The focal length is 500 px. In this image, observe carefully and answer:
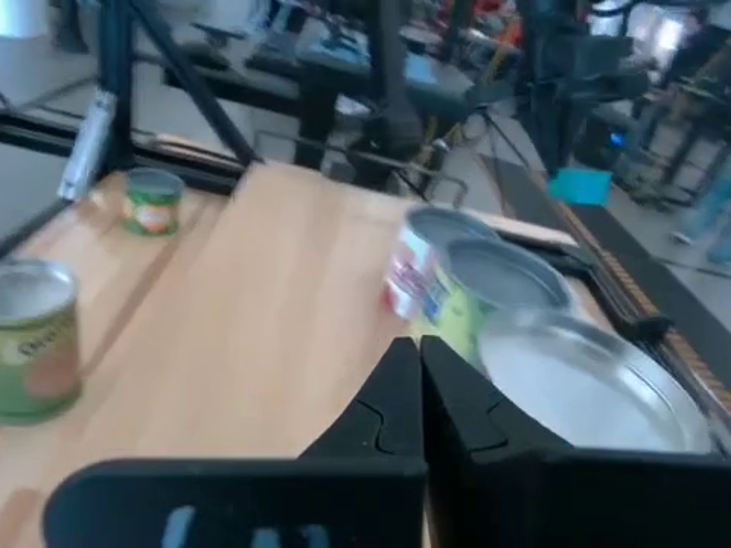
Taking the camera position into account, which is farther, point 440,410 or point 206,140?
point 206,140

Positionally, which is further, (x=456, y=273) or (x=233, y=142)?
(x=233, y=142)

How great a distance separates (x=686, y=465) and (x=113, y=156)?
788 millimetres

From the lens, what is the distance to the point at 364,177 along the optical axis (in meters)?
0.71

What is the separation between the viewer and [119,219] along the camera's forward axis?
595 mm

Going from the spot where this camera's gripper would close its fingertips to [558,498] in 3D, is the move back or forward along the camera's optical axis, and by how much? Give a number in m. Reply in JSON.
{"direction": "back", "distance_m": 0.067}

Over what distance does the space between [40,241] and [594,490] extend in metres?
0.61

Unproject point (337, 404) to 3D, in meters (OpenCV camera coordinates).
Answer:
(-0.014, 0.065, 0.245)

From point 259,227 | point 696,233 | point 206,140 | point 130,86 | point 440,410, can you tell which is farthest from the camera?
point 696,233

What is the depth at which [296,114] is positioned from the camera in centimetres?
116.4

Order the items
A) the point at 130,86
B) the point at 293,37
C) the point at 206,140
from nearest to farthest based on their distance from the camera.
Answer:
the point at 130,86
the point at 206,140
the point at 293,37

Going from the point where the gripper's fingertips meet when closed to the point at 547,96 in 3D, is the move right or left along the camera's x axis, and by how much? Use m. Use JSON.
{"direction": "right", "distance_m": 0.171}

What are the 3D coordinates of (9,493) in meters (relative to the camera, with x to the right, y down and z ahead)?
(-0.222, 0.137, 0.301)

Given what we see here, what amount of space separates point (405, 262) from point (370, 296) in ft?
0.13

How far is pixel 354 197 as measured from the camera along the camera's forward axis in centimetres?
46.7

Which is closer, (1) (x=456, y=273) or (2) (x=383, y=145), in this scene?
(1) (x=456, y=273)

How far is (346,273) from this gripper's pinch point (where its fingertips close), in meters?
0.25

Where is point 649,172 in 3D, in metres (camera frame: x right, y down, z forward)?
(2.748, -0.982, 4.782)

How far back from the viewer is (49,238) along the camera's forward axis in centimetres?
52.8

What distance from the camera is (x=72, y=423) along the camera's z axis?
0.35 meters

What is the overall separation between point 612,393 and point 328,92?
44.07 inches

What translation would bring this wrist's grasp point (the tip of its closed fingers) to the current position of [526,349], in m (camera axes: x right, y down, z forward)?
(0.041, 0.005, 0.047)

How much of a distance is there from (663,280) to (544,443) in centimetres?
361.1

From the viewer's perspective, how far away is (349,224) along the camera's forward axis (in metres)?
0.42

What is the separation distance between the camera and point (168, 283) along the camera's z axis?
0.52m

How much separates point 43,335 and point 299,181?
0.25 m

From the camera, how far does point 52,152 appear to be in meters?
0.71
